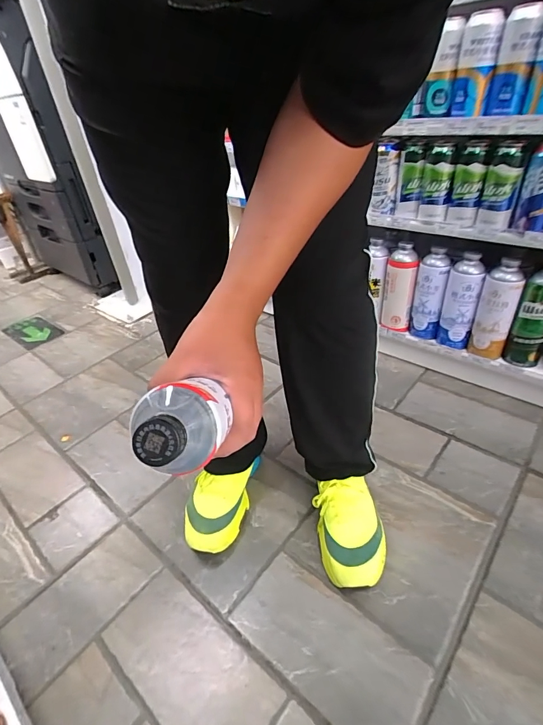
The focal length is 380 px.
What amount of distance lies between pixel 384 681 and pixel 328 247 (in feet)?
2.048

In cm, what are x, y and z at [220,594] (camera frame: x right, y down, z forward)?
(-8.8, 40.4, 66.1)

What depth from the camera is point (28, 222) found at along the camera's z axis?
1.893 metres

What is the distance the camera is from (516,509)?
72.0 cm

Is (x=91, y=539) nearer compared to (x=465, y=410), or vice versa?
(x=91, y=539)

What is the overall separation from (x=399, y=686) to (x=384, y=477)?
1.168 feet

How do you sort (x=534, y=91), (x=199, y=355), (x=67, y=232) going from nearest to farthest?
(x=199, y=355) → (x=534, y=91) → (x=67, y=232)

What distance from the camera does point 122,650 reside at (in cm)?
60.8

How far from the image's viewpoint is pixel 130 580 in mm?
696

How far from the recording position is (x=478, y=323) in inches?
36.77

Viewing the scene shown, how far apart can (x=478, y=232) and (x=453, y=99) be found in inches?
10.71

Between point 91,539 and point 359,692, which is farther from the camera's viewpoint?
point 91,539

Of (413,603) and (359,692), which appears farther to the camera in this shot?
(413,603)

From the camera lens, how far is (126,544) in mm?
754

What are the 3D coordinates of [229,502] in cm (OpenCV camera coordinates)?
(-7.9, 26.5, 71.5)

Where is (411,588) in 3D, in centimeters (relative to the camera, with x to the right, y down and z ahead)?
(23.7, 38.2, 64.1)

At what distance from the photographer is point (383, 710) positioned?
1.709 ft

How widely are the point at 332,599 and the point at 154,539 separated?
0.361m

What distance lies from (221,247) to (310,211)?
239 mm

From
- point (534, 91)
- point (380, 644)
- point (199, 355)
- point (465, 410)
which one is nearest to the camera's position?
point (199, 355)

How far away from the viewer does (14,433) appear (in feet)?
3.438

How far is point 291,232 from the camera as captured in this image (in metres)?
0.375

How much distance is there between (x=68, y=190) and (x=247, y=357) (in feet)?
5.003
